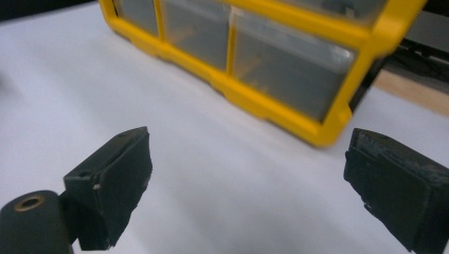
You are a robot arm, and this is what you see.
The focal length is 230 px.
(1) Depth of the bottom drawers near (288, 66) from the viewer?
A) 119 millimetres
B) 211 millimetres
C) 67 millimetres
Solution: B
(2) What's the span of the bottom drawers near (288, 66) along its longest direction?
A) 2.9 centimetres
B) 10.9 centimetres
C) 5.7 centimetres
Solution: B
